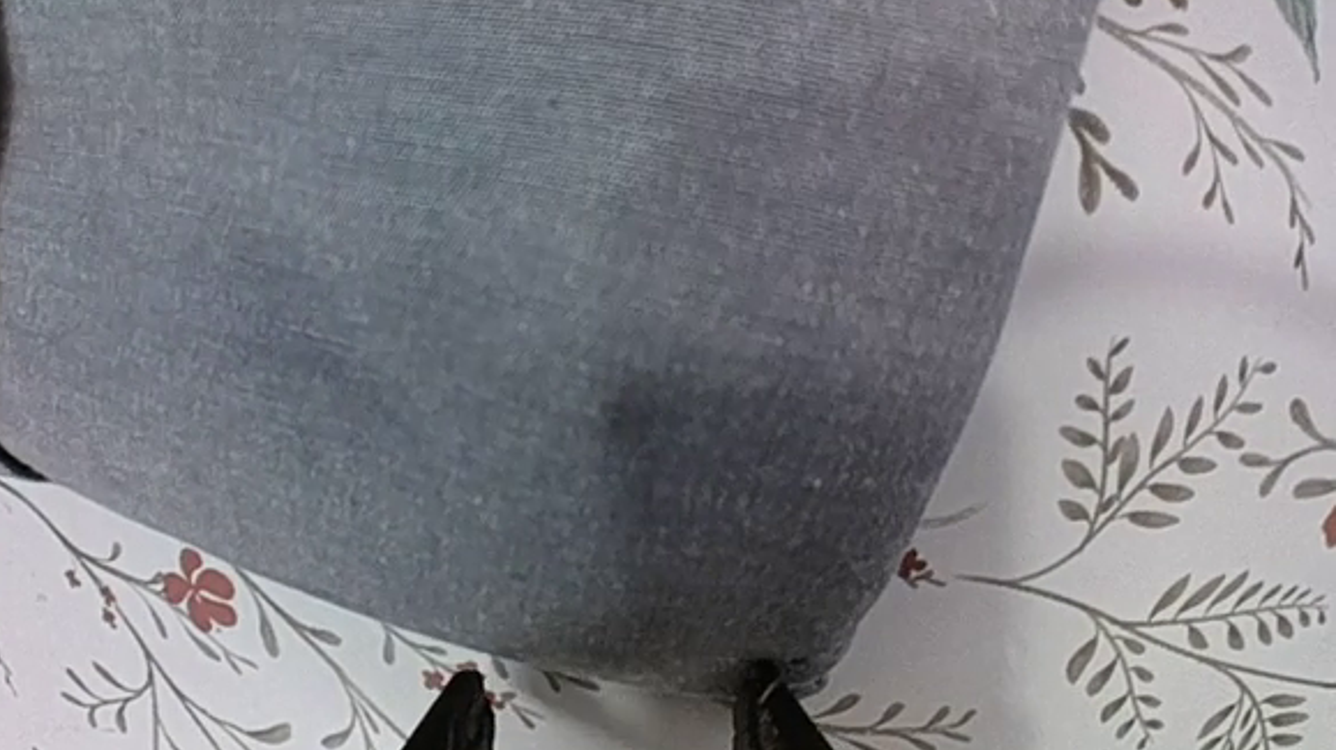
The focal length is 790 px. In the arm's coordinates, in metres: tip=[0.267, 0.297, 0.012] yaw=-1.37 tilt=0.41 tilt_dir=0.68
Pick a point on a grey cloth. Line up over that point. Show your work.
Grey cloth: at (483, 174)
Going straight down, the gripper lands at: (619, 682)
Offset right in the image ~ -0.006 m
Offset up in the image ~ 0.066 m
Image right, in the arm's axes = (cos(yaw), sin(yaw)) = (cos(-1.37), sin(-1.37)) = (0.199, -0.980)
Image up, in the arm's axes = (-sin(yaw), cos(yaw)) = (0.980, 0.199)
Move = offset right * image right + offset up * image up = -0.006 * (0.199, -0.980) + 0.066 * (0.980, 0.199) = (0.063, 0.019) m
Target = tip + move = (0.267, 0.297) + (0.063, 0.019) = (0.330, 0.316) m
Length of the move = sqrt(0.063**2 + 0.019**2) = 0.066 m
Lined up before moving (within 0.02 m)? 0.066 >= 0.02, so no
